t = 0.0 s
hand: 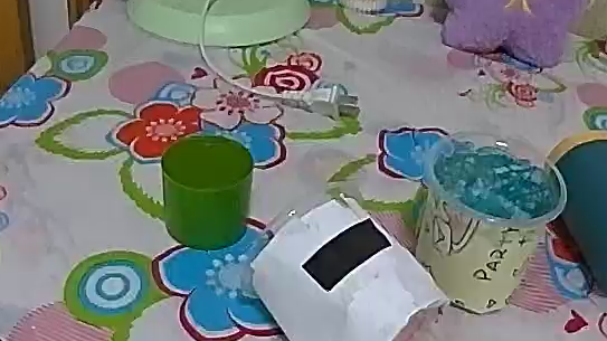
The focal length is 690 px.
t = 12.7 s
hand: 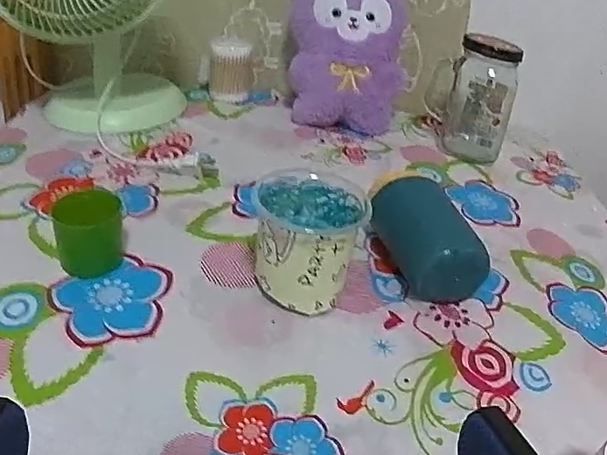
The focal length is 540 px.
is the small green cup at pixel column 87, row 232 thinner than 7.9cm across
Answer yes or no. yes
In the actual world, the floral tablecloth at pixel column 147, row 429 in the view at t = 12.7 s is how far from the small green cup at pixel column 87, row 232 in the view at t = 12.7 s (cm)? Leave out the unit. 14.4
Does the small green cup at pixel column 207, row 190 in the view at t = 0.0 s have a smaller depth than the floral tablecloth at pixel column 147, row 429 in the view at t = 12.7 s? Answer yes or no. no
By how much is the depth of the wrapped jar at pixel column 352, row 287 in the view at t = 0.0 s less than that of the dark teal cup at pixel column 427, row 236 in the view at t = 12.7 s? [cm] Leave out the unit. 6.7
